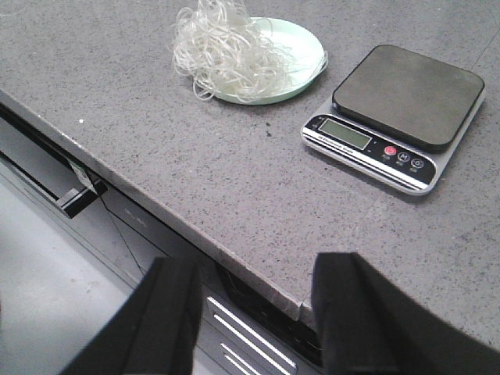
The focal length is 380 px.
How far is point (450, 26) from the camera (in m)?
0.592
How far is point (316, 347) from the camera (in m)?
0.375
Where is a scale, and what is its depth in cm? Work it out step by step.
Location: (394, 121)
Endpoints: (340, 85), (459, 142)
Span in pixels = √((459 − 340)² + (142 − 85)²) = 132 px
True span ≈ 14.0 cm
Distance from the camera = focal length × true span ÷ span in pixels = 380 × 14.0 ÷ 132 = 40.3 cm
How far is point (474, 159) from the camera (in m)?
0.421
